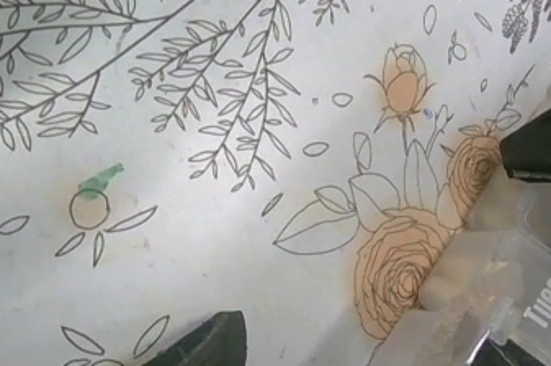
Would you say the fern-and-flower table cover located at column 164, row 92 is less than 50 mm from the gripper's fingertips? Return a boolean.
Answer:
False
